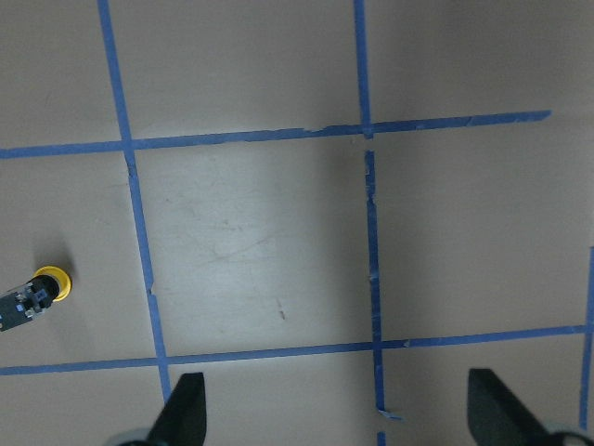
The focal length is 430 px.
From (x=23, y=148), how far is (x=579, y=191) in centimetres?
55.8

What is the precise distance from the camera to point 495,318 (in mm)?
481

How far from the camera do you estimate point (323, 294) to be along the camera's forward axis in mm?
467

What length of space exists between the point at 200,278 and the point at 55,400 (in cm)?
22.6

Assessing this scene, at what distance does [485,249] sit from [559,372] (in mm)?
182

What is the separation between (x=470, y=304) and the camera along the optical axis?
47.5 centimetres

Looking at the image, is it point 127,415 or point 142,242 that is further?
point 127,415

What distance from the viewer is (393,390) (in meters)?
0.50

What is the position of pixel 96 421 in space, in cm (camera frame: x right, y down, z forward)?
(-24.0, 22.9, 49.9)

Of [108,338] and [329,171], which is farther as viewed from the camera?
[108,338]

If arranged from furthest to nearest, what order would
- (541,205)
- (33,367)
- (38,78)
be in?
(33,367)
(541,205)
(38,78)

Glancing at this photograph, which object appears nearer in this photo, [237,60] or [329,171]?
[237,60]

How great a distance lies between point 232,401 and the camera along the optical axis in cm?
49.8

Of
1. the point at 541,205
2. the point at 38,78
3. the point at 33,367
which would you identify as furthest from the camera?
the point at 33,367

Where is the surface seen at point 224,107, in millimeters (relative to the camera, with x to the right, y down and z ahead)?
(-77, -110, 416)

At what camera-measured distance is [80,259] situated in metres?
0.45

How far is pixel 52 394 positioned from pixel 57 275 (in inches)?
5.85

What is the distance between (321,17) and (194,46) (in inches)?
4.73

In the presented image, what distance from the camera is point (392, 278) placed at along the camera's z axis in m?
0.47

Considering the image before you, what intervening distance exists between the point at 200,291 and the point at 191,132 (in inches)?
6.53

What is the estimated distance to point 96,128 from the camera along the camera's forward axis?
0.42 m

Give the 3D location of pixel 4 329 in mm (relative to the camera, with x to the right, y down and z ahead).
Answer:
(-278, 99, 401)

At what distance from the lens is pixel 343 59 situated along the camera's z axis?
40.8 cm
